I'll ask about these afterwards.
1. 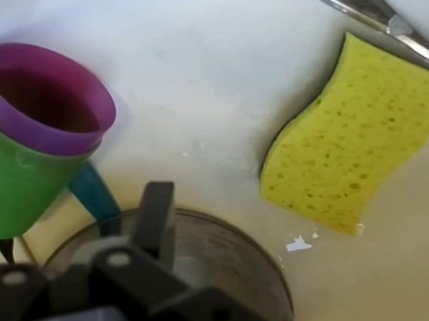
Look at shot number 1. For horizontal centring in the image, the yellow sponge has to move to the left.
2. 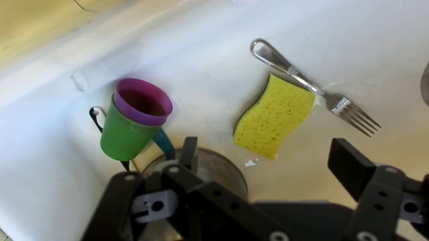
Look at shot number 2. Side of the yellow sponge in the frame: right.
